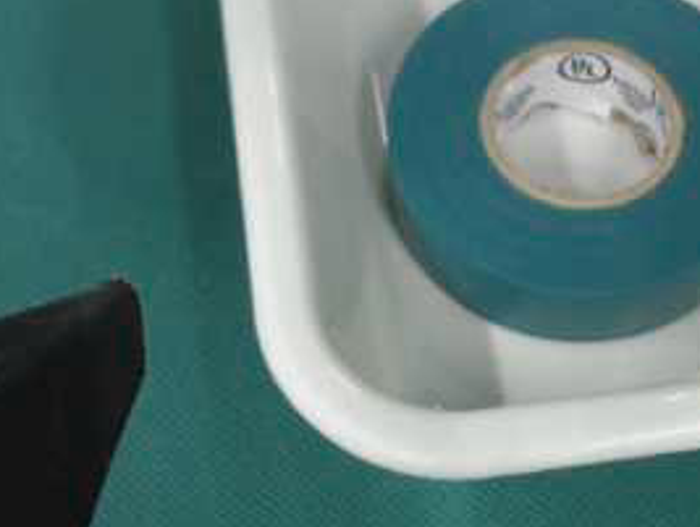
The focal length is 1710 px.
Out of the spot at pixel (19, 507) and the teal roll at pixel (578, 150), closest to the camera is the spot at pixel (19, 507).
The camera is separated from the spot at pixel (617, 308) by 29.5 centimetres.
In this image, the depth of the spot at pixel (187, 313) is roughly 31.5 centimetres.
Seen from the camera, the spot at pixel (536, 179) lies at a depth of 32.1 centimetres.
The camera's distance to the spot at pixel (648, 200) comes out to 30.1 centimetres.
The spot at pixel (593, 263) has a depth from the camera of 29.5 centimetres.
